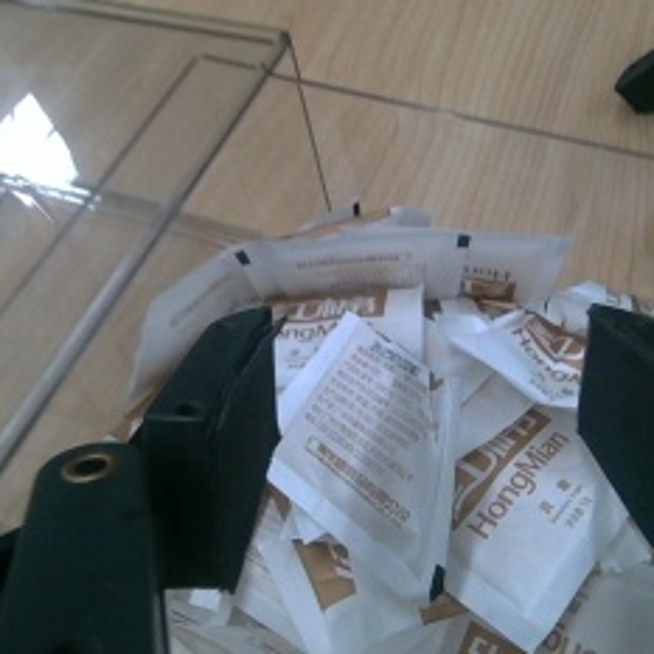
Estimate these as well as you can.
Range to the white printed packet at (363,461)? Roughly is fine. Looks like 6 inches.
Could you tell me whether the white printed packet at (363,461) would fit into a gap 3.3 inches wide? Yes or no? yes
